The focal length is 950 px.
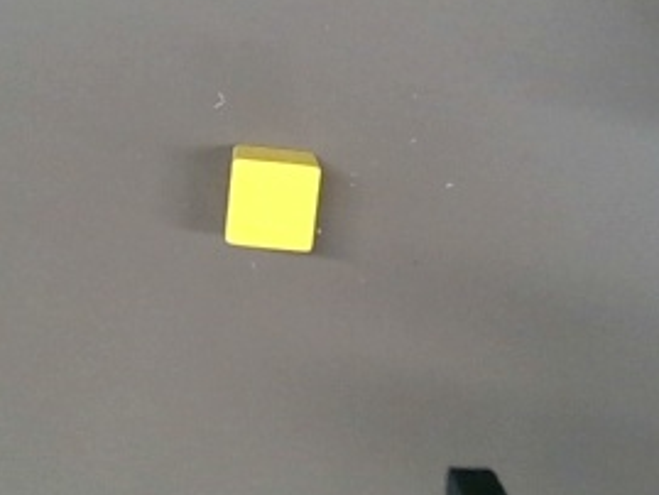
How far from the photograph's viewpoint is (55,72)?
55.2cm

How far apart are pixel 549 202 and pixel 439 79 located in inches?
4.02

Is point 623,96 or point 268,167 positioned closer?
point 268,167

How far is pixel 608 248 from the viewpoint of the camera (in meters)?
0.604

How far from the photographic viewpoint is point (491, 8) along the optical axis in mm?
559

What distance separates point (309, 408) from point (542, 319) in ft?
0.513

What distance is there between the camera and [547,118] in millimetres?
580

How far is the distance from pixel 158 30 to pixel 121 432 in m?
0.259

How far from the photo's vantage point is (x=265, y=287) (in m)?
0.597

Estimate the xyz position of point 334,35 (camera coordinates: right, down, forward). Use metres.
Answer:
(0.002, -0.126, 0.558)

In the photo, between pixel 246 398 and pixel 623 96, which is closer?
pixel 623 96

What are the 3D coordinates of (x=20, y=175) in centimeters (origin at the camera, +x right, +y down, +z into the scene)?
(-19.0, -4.4, 56.8)

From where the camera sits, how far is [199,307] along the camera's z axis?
598 millimetres

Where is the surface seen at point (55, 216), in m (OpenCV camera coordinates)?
(-0.170, -0.019, 0.576)

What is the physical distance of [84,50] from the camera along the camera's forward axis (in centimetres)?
55.0

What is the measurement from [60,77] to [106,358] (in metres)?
0.181

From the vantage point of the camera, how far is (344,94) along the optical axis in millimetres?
568

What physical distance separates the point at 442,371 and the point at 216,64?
0.239m

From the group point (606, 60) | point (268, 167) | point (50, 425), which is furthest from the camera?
point (50, 425)

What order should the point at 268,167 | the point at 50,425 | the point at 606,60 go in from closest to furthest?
1. the point at 268,167
2. the point at 606,60
3. the point at 50,425

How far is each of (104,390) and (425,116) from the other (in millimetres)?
266

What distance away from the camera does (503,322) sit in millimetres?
613

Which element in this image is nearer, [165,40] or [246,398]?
[165,40]
